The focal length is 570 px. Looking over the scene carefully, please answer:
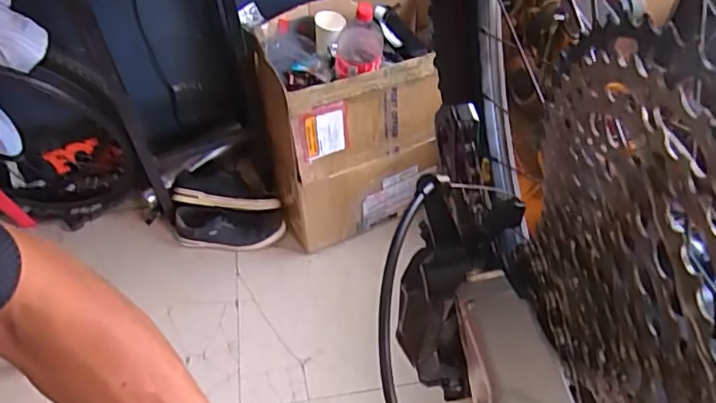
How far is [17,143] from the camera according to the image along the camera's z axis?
1172 mm

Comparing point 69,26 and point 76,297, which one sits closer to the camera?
point 76,297

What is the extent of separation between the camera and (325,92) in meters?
1.101

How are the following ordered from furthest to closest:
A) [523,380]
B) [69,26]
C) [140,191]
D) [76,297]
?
[140,191] > [69,26] > [76,297] > [523,380]

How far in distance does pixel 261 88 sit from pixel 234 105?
0.609 feet

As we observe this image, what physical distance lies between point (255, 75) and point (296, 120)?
0.241 meters

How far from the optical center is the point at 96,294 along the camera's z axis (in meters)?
0.394

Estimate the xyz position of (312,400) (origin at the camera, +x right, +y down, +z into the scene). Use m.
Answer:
(-0.096, 0.415, 1.220)

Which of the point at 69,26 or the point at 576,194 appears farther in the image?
the point at 69,26

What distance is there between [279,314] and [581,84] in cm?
119.6

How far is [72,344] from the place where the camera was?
372 mm

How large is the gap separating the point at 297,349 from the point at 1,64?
840mm

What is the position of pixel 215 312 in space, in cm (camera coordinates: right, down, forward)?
(-33.0, 25.5, 134.2)

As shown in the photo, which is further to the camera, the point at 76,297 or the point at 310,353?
the point at 310,353

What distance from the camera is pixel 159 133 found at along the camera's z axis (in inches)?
57.94

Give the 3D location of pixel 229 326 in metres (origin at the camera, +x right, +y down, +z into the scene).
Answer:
(-0.295, 0.284, 1.328)

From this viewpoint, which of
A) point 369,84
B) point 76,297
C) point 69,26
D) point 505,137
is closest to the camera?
point 76,297

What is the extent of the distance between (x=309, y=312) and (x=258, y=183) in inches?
15.32

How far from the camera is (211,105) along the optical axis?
151.2 cm

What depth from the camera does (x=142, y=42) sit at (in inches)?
52.51

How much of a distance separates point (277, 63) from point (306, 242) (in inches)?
18.03

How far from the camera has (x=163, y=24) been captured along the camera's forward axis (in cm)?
128.3

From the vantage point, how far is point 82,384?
380mm
